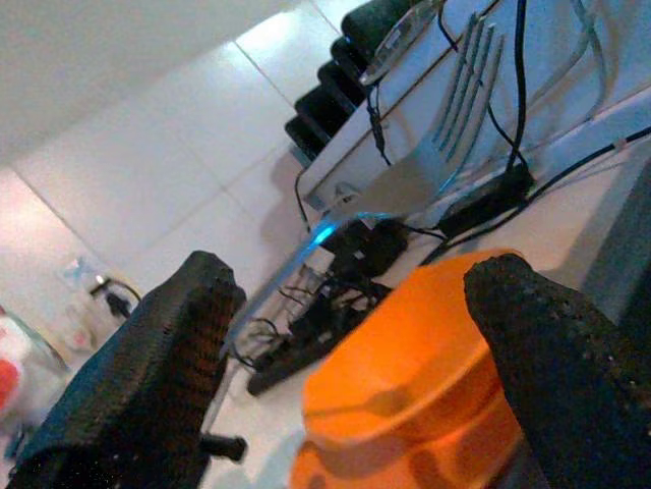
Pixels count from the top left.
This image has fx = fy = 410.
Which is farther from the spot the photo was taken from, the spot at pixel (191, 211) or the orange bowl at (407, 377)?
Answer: The spot at pixel (191, 211) is deeper.
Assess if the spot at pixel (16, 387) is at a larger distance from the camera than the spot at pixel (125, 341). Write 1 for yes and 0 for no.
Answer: 1
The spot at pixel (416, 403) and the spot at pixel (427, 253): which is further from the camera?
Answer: My answer is the spot at pixel (427, 253).
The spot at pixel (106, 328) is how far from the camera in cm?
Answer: About 76.7 cm from the camera.
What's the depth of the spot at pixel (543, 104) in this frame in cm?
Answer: Its depth is about 45.3 cm.
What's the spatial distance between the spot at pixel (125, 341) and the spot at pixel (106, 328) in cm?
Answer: About 81.6 cm.
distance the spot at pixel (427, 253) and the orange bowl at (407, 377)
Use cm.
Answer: Close to 30.6 cm.
